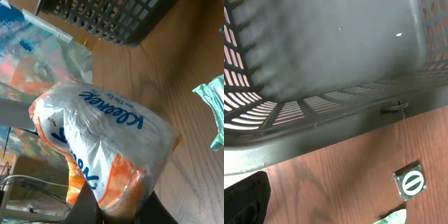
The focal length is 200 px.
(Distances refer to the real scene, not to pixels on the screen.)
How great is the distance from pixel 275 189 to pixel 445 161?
409 millimetres

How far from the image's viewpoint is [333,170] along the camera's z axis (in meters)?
0.43

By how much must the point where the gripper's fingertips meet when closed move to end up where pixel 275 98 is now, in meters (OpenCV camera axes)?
(-0.118, -0.058, 0.284)

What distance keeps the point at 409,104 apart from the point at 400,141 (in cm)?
32.5

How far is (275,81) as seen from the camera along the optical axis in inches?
14.86

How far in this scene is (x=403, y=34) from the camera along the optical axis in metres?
0.42

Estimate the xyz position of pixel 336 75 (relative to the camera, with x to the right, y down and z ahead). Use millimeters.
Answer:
(3, -70, 396)

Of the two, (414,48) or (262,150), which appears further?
(414,48)

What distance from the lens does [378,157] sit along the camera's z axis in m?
0.45

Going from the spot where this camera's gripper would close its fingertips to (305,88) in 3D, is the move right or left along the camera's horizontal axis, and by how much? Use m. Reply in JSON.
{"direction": "left", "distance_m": 0.067}

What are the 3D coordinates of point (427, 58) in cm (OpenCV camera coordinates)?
(20.4, -11.9, 42.6)

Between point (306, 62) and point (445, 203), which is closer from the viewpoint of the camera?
point (306, 62)

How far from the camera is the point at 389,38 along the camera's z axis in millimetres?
414

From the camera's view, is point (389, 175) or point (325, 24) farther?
point (389, 175)

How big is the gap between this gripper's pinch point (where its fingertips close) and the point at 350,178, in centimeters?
36.3

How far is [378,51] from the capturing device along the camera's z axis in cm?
41.1

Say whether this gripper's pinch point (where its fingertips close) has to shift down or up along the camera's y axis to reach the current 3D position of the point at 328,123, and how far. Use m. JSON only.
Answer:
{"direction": "up", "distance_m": 0.026}

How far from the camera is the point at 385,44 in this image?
1.355ft

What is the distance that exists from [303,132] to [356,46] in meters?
0.30

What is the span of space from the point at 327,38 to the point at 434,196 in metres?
0.46

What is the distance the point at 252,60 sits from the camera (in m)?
0.37

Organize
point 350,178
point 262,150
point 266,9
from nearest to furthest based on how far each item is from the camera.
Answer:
1. point 262,150
2. point 266,9
3. point 350,178

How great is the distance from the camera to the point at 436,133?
48.1 cm

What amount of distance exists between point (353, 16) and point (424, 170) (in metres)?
0.39

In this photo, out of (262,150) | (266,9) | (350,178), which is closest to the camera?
(262,150)

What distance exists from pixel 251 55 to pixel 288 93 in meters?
0.09

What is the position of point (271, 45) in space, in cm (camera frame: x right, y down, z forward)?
(-11.1, -11.7, 37.3)
